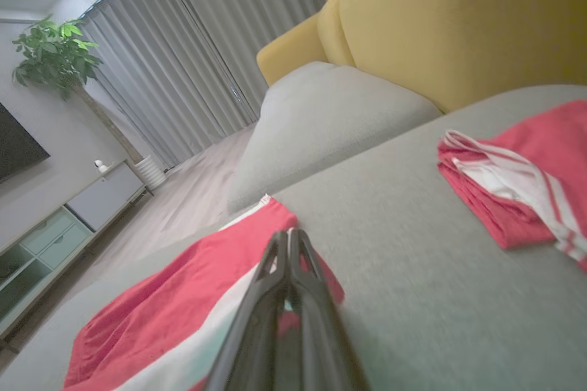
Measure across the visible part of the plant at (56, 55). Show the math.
Actual size ≈ 72.0 cm
Opposite edges: (18, 81), (81, 40)
Apparent size = √((81 − 18)² + (81 − 40)²) = 75 px
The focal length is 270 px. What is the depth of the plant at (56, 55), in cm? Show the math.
Distance = focal length × actual size ÷ apparent size = 270 × 72.0 ÷ 75 = 259.2 cm
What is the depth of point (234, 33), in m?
3.105
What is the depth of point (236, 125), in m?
3.652
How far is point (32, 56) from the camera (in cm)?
243.6
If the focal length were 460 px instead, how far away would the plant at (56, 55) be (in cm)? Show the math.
Distance = focal length × actual size ÷ apparent size = 460 × 72.0 ÷ 75 = 441.6 cm
